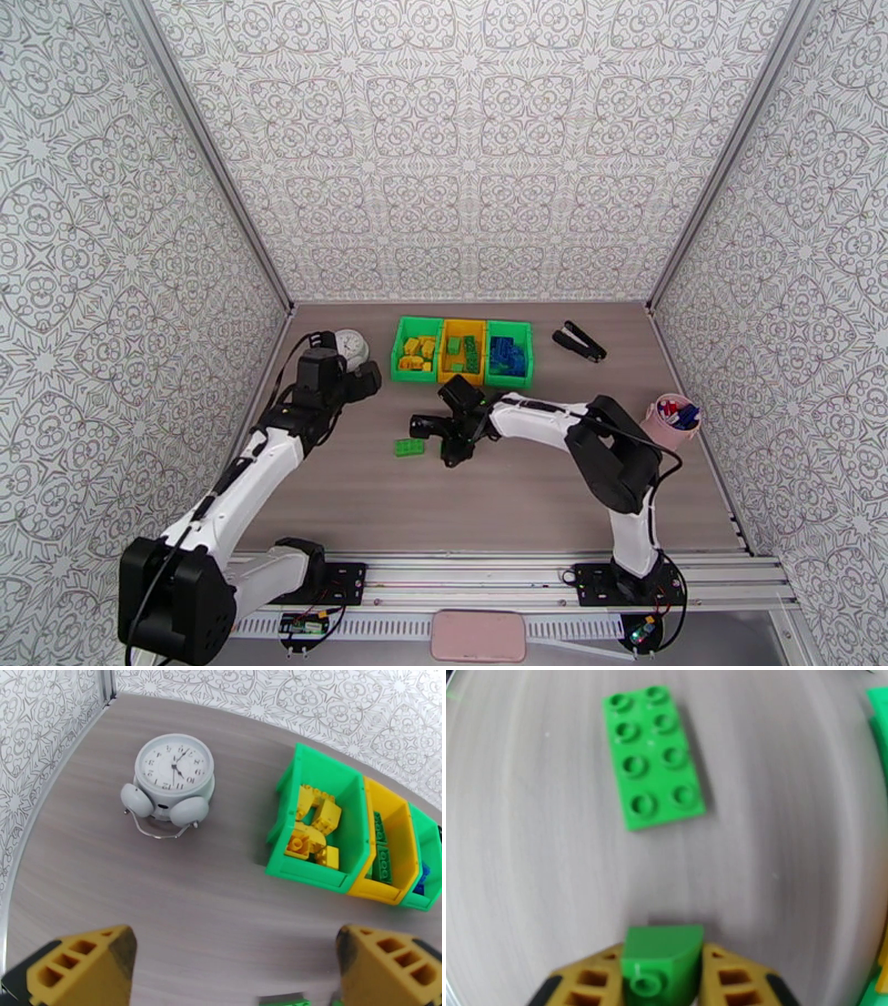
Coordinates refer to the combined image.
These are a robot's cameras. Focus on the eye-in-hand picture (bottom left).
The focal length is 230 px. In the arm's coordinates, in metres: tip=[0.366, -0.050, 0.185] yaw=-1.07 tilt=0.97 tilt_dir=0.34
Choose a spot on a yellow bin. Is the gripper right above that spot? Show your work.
Yellow bin: pixel (375, 892)
Where the gripper would land: (198, 940)
Error right in the image ≈ 0.240 m
Error up in the image ≈ 0.047 m
Image right, in the arm's axes = (cos(yaw), sin(yaw)) = (cos(-1.07), sin(-1.07)) = (0.480, -0.877)
Image up, in the arm's axes = (-sin(yaw), cos(yaw)) = (0.877, 0.480)
Move = error right × image right + error up × image up = 0.240 × (0.480, -0.877) + 0.047 × (0.877, 0.480) = (0.156, -0.188) m
Goal = tip + move = (0.366, -0.050) + (0.156, -0.188) = (0.522, -0.238) m
Length of the move = √(0.156² + (-0.188)²) = 0.244 m
Lined up (within 0.02 m)? 0.244 ≥ 0.02, so no
